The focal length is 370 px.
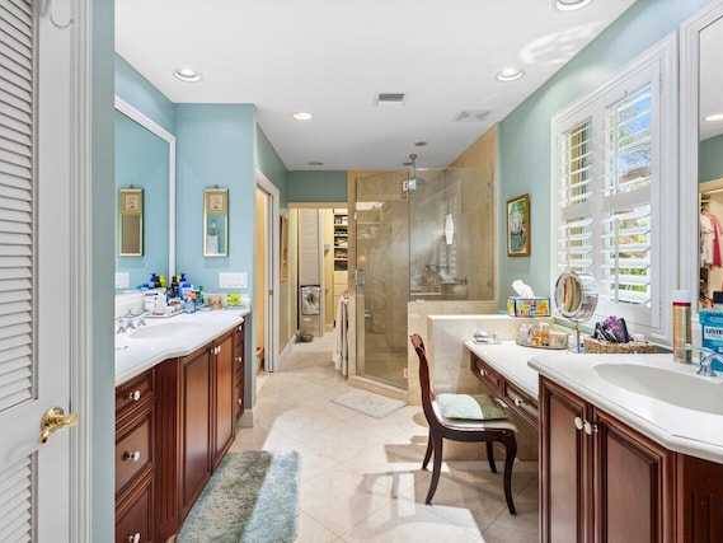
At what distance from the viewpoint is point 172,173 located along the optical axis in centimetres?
281

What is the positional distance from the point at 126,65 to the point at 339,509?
2.87 meters

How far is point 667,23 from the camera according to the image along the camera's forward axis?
1.64 metres

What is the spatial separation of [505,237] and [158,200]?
2810 mm

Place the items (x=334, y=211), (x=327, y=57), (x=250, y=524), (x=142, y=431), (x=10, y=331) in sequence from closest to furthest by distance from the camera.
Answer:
(x=10, y=331) → (x=142, y=431) → (x=250, y=524) → (x=327, y=57) → (x=334, y=211)

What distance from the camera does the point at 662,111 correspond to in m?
1.66

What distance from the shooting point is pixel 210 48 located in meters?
2.14

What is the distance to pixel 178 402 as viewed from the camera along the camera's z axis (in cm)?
160

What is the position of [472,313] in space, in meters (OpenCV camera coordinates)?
(0.97, 0.37, 3.32)

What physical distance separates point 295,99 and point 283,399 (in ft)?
8.57

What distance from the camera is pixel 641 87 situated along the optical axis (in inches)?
69.9

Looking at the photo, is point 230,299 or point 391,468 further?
point 230,299

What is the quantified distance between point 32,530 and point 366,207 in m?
3.73

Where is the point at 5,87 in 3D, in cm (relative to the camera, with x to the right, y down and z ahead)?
(-68, -35, 67)

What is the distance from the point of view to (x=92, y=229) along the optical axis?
2.98ft

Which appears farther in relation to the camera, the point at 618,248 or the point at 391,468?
the point at 391,468

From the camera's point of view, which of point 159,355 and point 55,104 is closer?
point 55,104

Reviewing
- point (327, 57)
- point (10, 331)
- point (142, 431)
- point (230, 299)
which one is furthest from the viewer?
point (230, 299)

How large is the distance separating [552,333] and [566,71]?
5.35ft

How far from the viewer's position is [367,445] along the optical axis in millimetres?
2609

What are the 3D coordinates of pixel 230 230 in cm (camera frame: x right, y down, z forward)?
(-105, -32, 289)

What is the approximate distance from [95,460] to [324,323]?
18.9ft

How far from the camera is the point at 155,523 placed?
5.04 feet
